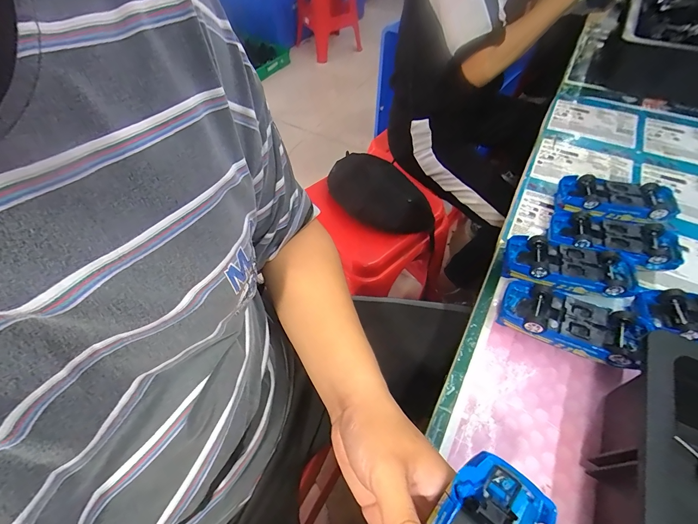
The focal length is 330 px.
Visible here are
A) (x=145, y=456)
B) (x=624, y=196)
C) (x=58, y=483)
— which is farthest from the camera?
(x=624, y=196)

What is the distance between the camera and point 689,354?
0.817 feet

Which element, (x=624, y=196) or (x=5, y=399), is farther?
(x=624, y=196)

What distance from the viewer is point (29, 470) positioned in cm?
16.4

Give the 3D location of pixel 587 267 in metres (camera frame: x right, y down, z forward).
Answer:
(0.267, 0.006, 0.365)

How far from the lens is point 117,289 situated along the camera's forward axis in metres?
0.18

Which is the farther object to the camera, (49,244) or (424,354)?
(424,354)

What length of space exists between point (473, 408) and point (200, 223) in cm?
29.2

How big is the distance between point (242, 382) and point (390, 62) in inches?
58.76

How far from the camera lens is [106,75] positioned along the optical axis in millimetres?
171

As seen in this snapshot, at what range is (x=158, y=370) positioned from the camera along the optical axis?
0.765 ft

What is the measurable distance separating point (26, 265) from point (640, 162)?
759 millimetres

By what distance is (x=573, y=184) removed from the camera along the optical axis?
0.46 m

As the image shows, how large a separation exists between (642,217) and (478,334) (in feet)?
0.93

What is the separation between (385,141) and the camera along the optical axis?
1.04 meters

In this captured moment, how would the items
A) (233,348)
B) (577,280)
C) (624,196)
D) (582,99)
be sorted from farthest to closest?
1. (582,99)
2. (624,196)
3. (577,280)
4. (233,348)

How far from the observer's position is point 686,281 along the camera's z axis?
1.334 feet

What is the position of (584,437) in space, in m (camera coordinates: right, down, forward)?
(0.218, 0.163, 0.302)

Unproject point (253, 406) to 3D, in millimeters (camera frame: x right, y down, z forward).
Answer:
(-90, 135, 306)

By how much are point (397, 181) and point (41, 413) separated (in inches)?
25.77

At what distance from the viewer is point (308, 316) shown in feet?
1.07

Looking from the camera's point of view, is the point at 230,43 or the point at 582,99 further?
the point at 582,99

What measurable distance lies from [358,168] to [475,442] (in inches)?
24.25
